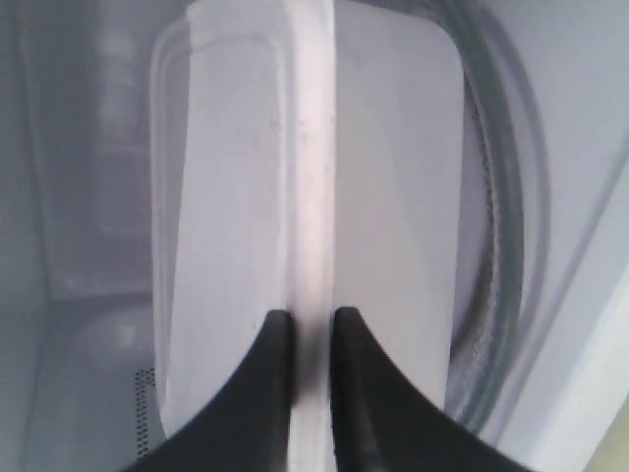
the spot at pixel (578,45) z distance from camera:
132 millimeters
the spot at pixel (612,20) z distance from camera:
121 millimeters
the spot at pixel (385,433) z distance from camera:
67 millimeters
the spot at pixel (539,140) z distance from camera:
147 millimeters
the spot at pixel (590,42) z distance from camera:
128 millimeters
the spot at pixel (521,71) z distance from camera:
153 millimeters
